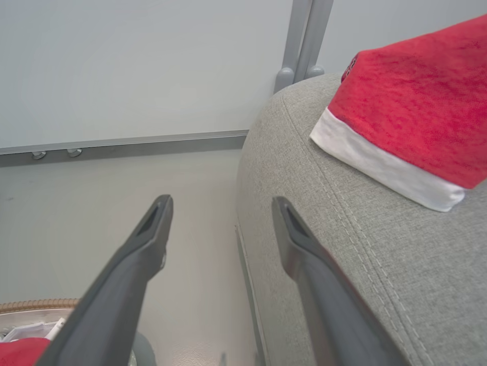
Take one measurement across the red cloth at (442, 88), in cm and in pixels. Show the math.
True size ≈ 9.8 cm
Edges: (426, 34), (472, 188)
Size in pixels = √((472 − 426)² + (188 − 34)²) = 161 px
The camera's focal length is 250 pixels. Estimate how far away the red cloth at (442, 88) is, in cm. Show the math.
Distance = focal length × true size ÷ size in pixels = 250 × 9.8 ÷ 161 = 15.2 cm
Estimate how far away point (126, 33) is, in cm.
46.5
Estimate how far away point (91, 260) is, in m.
0.50
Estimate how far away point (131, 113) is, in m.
0.59
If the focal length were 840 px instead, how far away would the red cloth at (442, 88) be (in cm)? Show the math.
Distance = focal length × true size ÷ size in pixels = 840 × 9.8 ÷ 161 = 51.1 cm
